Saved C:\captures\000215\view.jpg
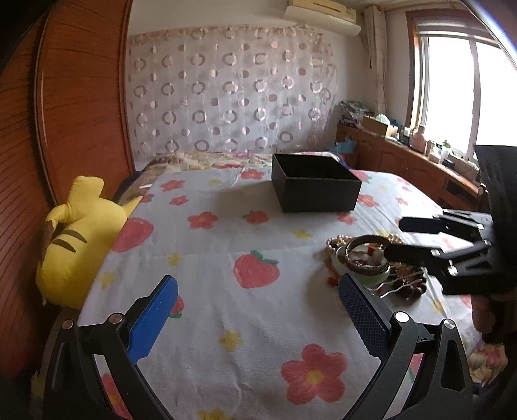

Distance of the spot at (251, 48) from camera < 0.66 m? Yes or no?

No.

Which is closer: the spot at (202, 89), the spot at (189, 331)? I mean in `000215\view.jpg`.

spot at (189, 331)

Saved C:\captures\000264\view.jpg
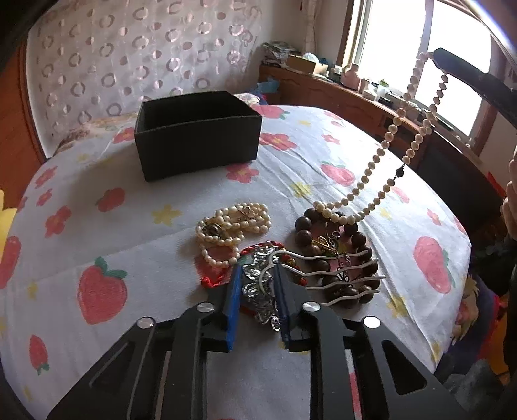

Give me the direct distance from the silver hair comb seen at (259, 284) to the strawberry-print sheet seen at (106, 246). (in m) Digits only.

0.13

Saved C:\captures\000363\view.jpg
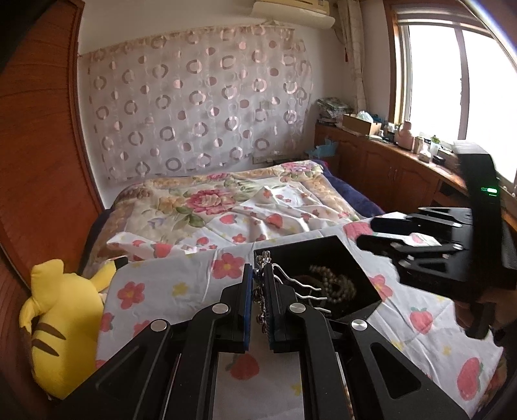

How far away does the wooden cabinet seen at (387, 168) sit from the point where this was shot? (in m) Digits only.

1.28

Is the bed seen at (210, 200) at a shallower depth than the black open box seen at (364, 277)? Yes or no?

No.

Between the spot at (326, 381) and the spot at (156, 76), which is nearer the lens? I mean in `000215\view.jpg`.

spot at (326, 381)

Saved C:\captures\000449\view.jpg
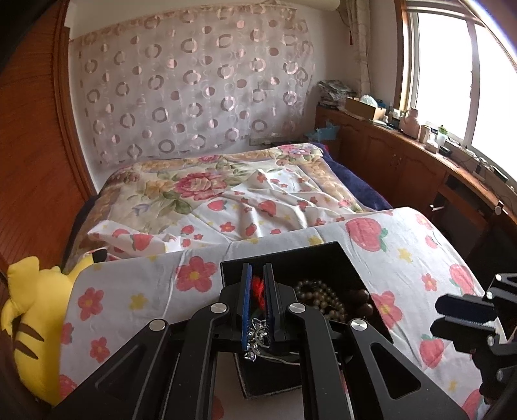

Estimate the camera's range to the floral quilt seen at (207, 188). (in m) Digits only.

0.91

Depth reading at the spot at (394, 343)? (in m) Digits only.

0.15

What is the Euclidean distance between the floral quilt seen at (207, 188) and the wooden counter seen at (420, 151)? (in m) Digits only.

1.33

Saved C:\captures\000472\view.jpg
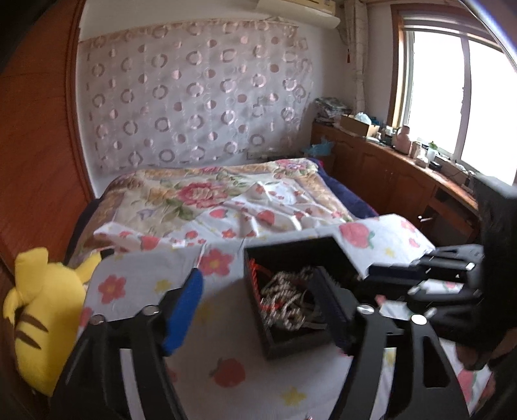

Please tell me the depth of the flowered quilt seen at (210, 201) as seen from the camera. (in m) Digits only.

0.94

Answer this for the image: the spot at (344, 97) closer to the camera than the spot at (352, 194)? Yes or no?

No.

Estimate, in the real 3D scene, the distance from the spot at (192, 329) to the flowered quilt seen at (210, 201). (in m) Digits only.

0.79

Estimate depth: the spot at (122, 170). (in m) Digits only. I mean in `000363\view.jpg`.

1.63

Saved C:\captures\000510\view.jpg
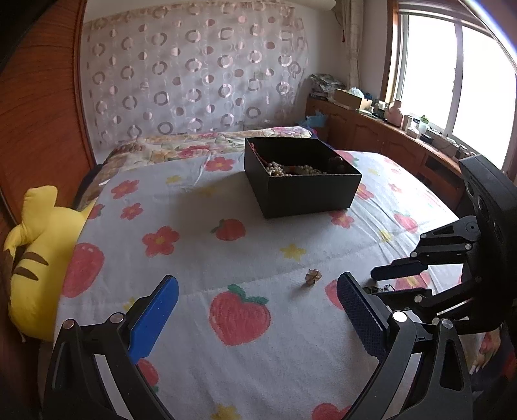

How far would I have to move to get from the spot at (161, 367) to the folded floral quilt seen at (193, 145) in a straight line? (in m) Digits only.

1.18

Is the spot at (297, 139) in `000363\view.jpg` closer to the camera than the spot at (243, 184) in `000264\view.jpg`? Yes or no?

No.

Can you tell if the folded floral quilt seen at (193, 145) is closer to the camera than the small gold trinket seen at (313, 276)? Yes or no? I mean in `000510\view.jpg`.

No.

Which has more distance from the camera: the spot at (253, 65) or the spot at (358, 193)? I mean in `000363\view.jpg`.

spot at (253, 65)

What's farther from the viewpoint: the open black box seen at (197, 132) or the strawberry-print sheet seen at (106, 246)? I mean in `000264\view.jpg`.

open black box

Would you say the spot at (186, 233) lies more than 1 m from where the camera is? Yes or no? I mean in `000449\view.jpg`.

No.

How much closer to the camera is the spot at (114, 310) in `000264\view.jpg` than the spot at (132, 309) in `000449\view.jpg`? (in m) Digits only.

0.09

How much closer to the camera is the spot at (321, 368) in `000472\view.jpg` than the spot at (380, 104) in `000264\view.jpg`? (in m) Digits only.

0.91

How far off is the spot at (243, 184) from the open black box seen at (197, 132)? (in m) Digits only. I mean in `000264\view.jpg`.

0.07

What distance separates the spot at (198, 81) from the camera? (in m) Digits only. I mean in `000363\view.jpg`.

1.44

